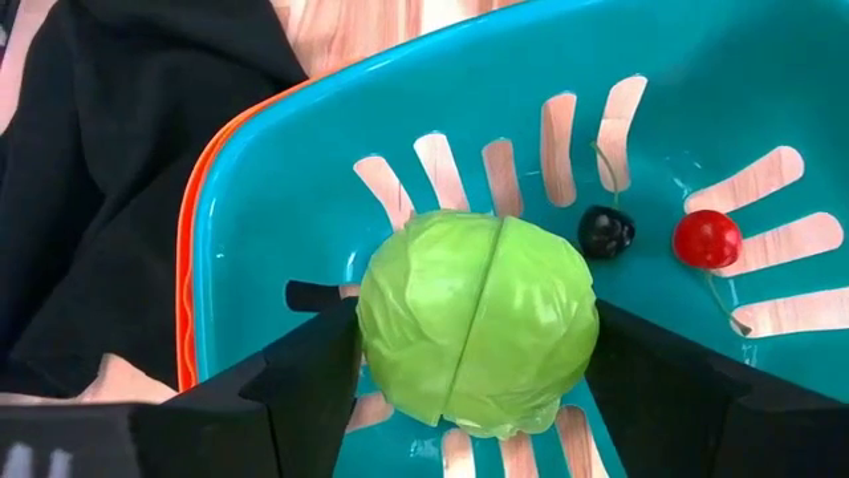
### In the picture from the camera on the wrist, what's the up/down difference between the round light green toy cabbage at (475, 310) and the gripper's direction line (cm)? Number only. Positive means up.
1.5

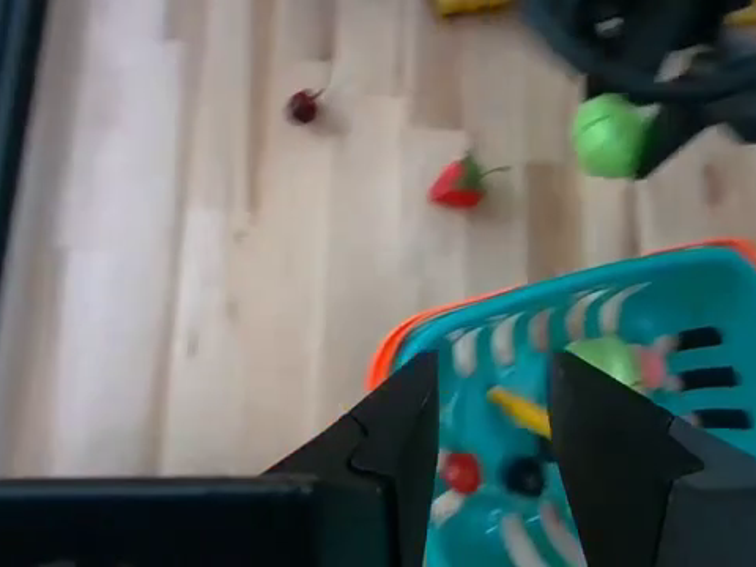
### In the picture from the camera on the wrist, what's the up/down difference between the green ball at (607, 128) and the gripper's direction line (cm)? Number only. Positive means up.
4.2

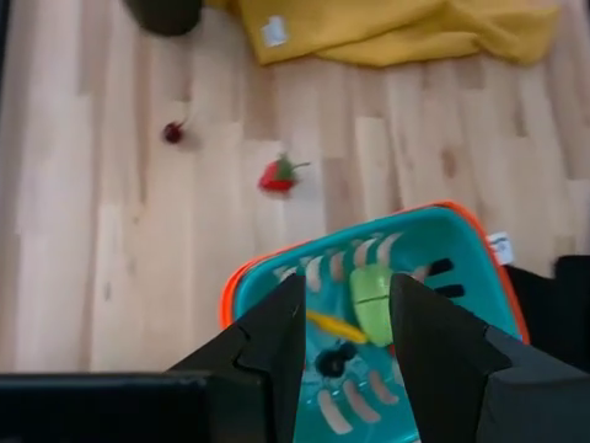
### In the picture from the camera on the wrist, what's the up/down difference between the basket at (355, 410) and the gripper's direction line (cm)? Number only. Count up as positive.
-22.4

